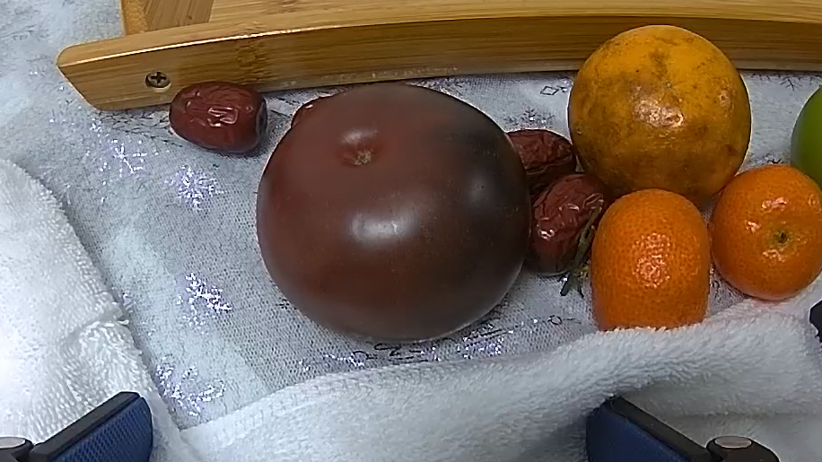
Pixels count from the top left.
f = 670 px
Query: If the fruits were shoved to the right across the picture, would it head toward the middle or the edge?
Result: the edge
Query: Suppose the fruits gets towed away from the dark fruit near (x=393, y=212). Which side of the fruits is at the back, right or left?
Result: left
